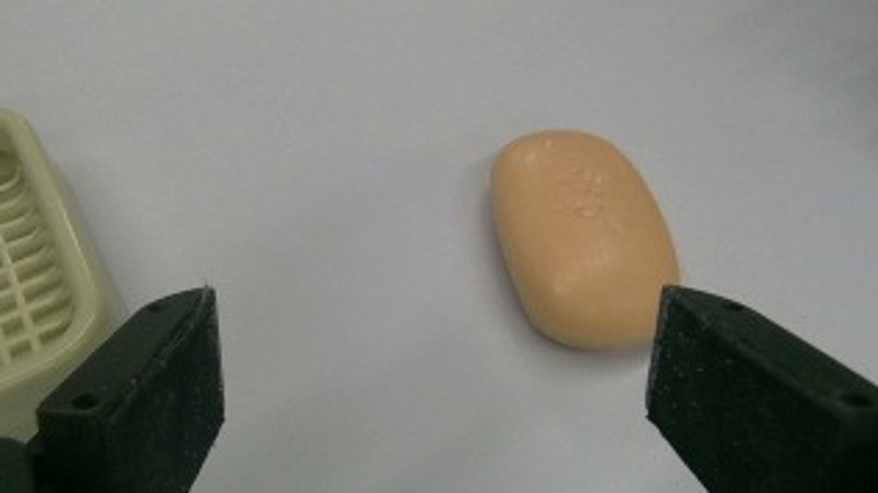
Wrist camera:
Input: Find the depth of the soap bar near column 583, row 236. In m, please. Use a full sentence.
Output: The soap bar near column 583, row 236 appears at a camera distance of 0.194 metres.
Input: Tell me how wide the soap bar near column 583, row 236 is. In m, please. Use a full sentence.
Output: Width-wise, the soap bar near column 583, row 236 comes in at 0.055 metres.
